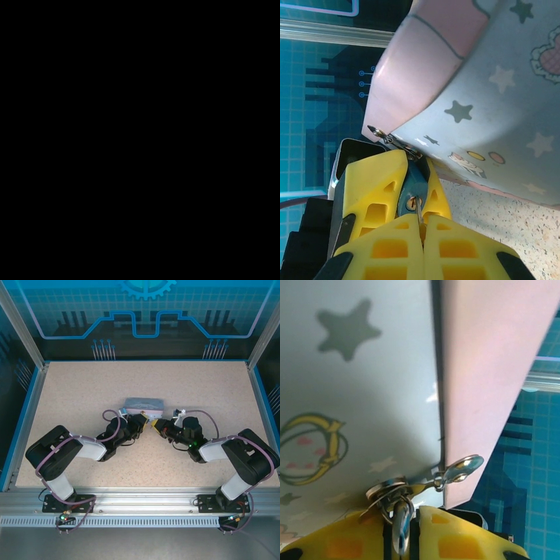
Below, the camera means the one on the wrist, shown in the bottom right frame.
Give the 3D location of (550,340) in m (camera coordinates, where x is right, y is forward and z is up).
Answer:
(0.312, 0.650, 0.191)

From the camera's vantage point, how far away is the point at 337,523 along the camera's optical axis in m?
0.075

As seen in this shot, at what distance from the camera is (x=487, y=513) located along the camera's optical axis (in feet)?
2.187

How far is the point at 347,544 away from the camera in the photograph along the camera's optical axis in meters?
0.065

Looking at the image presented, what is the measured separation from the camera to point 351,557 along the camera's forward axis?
0.059 meters

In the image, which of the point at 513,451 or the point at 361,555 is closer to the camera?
the point at 361,555

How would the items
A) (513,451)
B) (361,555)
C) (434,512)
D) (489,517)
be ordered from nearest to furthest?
(361,555) < (434,512) < (489,517) < (513,451)

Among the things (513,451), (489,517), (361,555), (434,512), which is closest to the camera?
(361,555)

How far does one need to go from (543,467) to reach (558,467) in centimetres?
3.5

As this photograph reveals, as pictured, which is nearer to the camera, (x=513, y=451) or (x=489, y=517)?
(x=489, y=517)

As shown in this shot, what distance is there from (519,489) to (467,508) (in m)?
0.142

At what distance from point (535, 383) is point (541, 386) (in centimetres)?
1.5

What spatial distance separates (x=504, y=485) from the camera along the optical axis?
68.9cm

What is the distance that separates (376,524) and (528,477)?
2.270 ft

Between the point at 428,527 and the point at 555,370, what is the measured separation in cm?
78.7

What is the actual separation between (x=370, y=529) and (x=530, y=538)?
67.8 cm

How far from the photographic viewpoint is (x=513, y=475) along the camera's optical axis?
2.284ft

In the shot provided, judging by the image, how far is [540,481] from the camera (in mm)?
684

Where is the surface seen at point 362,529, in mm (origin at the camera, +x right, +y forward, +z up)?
(-17, 72, -31)

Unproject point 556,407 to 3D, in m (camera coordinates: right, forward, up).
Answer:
(0.379, 0.754, 0.035)

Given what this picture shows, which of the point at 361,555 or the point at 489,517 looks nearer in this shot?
the point at 361,555

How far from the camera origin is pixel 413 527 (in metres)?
0.074

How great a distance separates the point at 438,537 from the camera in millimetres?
69
